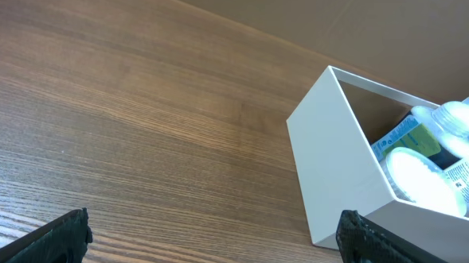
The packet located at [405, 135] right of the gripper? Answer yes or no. Yes.
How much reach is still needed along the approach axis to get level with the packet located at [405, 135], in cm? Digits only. 22.5
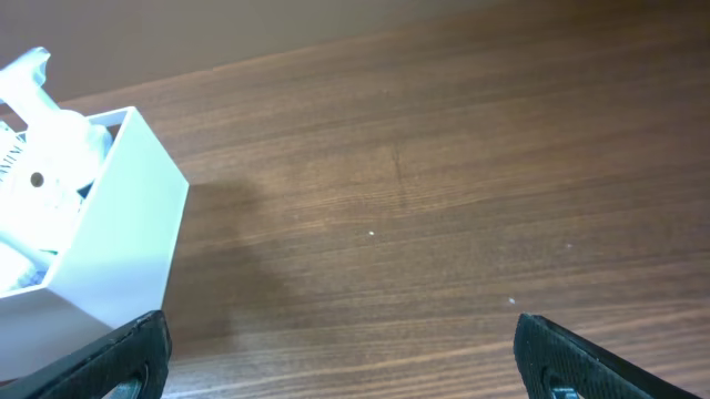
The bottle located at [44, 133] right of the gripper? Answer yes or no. No.
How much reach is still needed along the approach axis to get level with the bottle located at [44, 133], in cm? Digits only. 18.2
